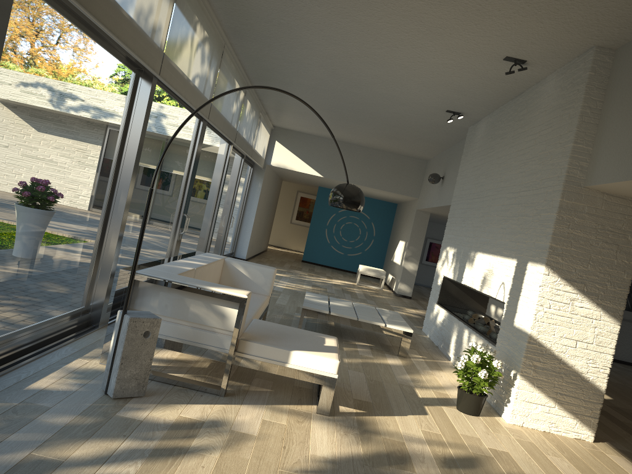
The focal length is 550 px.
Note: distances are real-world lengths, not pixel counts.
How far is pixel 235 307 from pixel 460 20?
2873 mm

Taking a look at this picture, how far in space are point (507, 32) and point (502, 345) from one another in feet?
8.68

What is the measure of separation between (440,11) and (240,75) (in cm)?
381

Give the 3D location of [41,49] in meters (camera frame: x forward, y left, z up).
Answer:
(2.99, 1.50, 0.99)

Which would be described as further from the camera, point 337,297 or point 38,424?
point 337,297

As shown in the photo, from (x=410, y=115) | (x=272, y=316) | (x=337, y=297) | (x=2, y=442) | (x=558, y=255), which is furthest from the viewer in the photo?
(x=337, y=297)

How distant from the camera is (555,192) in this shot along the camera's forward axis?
441 cm

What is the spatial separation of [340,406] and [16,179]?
251 cm

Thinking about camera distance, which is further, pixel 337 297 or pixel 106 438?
pixel 337 297

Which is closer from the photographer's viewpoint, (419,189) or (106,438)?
(106,438)

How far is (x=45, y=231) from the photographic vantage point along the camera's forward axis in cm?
349

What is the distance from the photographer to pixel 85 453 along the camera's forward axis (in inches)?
95.4

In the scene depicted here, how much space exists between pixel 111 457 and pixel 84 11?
232cm

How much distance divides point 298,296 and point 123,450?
615cm

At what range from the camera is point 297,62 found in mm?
6634

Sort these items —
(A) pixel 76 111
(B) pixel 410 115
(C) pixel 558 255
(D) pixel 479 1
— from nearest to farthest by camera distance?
(A) pixel 76 111 < (D) pixel 479 1 < (C) pixel 558 255 < (B) pixel 410 115

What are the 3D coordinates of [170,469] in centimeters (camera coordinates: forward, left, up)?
(245, 65, -107)

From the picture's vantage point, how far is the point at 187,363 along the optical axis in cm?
403

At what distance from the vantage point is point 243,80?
25.6 feet

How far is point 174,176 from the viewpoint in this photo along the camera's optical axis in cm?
571

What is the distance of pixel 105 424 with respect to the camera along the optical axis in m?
2.75

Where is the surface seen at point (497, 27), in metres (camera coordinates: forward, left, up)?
(4.36, -1.44, 1.61)

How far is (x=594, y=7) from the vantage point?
12.1 feet
